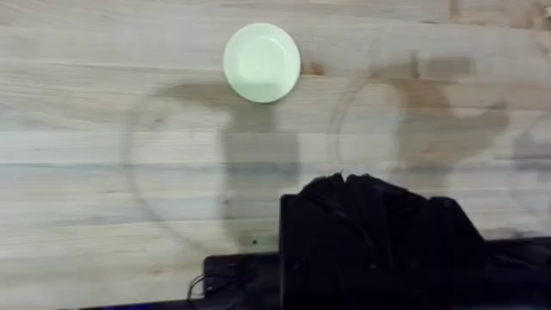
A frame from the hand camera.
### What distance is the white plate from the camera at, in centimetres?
47.4

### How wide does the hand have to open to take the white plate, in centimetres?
11.5

